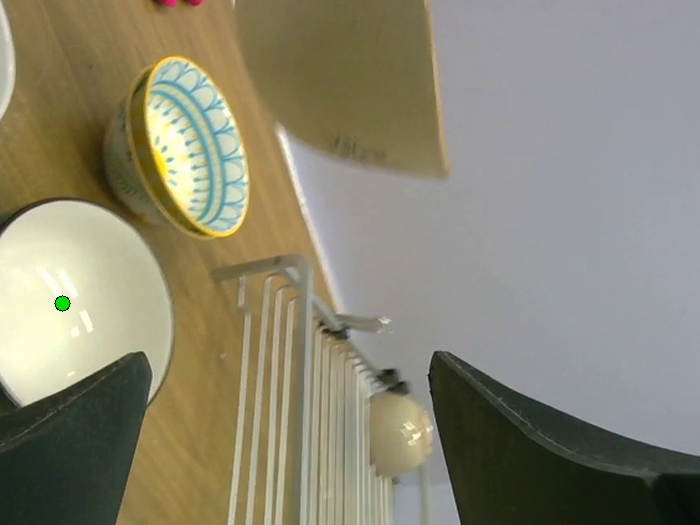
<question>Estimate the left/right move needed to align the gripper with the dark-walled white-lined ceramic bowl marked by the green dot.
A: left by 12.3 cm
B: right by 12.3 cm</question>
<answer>A</answer>
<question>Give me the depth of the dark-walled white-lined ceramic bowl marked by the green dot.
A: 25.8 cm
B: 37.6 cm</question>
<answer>A</answer>
